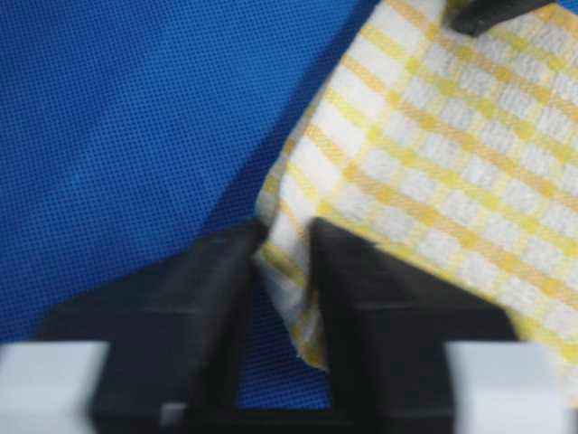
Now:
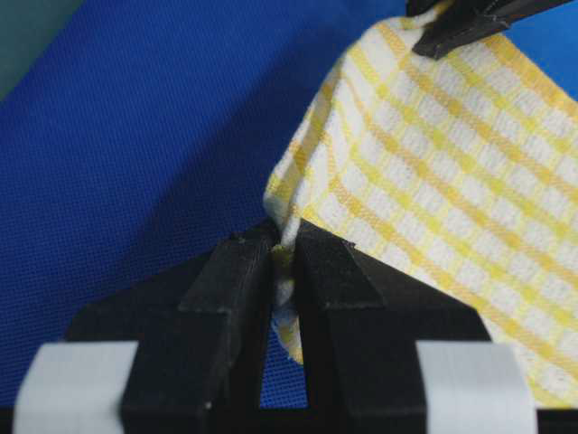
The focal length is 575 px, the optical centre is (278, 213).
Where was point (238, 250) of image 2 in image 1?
on the gripper
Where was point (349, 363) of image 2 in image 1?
on the gripper
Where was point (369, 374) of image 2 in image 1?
on the gripper
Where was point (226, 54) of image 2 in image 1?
out of view
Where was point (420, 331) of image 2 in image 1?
on the gripper
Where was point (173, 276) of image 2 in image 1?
on the gripper
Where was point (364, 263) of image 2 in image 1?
on the gripper
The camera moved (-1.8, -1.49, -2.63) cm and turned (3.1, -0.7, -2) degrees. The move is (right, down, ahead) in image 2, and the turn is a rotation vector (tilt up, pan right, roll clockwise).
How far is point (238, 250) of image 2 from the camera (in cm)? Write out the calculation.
Match in image 1: it moves with the camera, so can't triangulate
Depth ≈ 12.0 cm
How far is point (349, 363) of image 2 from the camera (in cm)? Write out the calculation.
Match in image 1: it moves with the camera, so can't triangulate
Depth ≈ 7.1 cm
